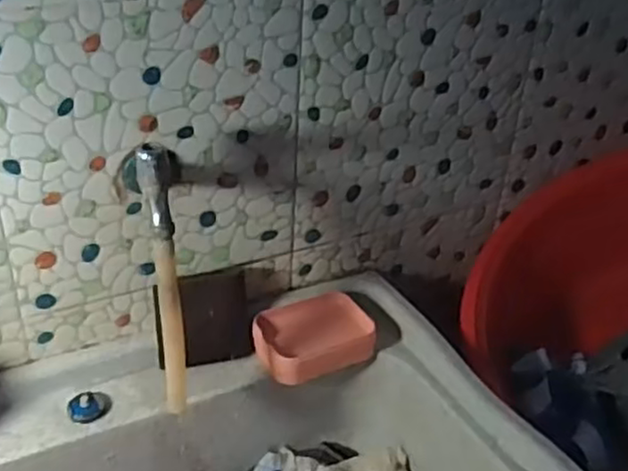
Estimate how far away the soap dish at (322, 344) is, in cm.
75.3
